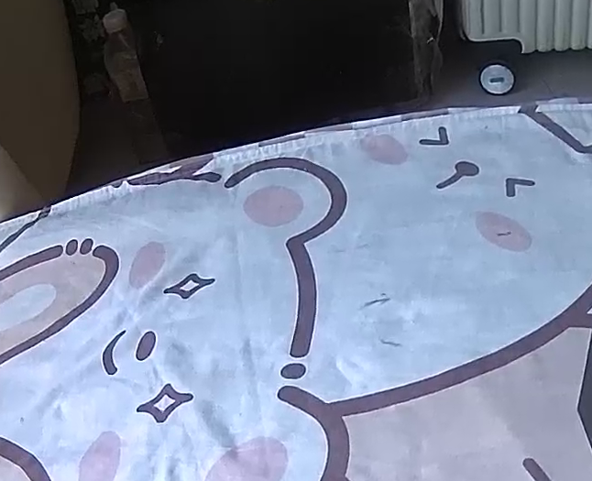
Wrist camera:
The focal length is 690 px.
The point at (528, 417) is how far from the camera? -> The depth is 34.4 cm.
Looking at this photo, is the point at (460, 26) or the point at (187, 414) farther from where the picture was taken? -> the point at (460, 26)
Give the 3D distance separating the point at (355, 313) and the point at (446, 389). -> Just about 8.6 cm.
